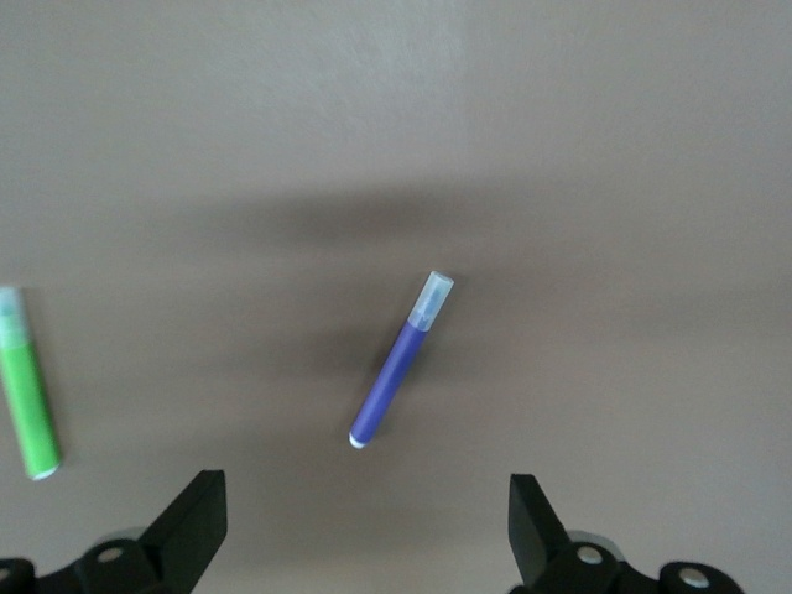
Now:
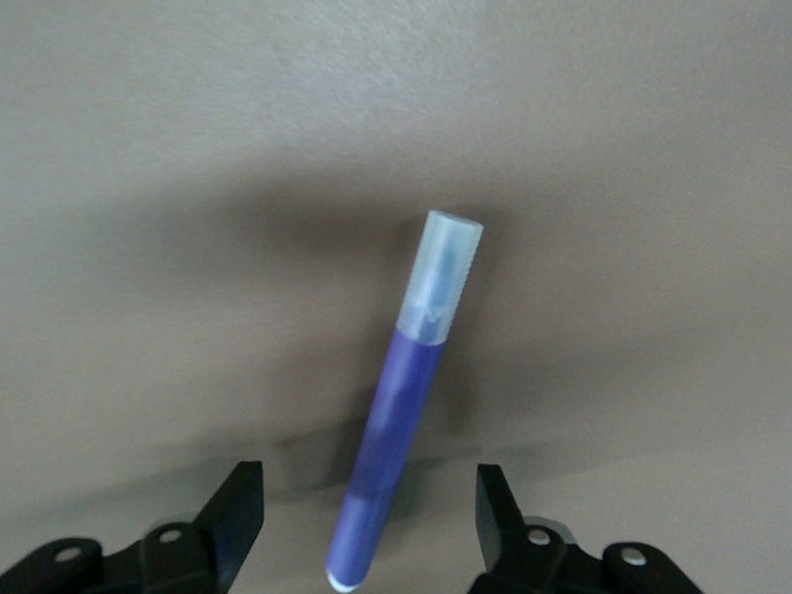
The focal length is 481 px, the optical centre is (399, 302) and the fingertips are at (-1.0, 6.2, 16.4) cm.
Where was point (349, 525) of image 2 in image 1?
[370, 407]
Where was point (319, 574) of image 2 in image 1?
[340, 438]
